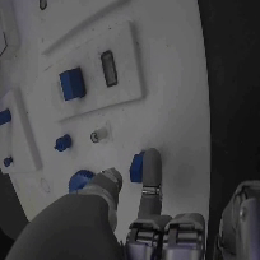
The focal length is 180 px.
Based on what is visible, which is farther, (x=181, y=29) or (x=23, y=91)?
(x=23, y=91)

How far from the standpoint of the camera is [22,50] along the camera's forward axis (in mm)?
206

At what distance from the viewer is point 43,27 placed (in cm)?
17.2

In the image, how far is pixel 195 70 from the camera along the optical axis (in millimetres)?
130

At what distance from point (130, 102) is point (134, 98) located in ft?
0.040

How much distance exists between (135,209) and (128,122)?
0.260 feet

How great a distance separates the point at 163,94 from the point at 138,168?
0.177 feet

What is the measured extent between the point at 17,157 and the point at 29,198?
86 mm

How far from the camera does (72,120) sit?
0.197m

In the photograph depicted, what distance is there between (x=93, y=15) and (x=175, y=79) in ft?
0.269

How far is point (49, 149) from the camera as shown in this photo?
0.229 metres

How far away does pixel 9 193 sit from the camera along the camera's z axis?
0.361 metres

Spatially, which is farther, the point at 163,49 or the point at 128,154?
the point at 128,154

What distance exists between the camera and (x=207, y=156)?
139 millimetres

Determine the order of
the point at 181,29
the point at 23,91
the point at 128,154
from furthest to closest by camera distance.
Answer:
the point at 23,91
the point at 128,154
the point at 181,29

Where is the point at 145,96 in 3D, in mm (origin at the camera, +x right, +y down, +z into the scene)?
(14, -24, 152)

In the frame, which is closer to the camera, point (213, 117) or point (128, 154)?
point (213, 117)

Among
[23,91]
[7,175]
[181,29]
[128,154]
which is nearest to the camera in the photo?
[181,29]

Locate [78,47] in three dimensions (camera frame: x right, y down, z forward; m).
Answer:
(-0.047, -0.065, 0.160)

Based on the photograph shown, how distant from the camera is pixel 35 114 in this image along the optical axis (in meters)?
0.224

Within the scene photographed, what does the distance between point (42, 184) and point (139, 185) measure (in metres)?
0.180

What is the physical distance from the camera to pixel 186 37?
12.7 centimetres

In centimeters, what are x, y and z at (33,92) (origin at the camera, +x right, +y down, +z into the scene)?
(-12.6, -4.7, 21.5)
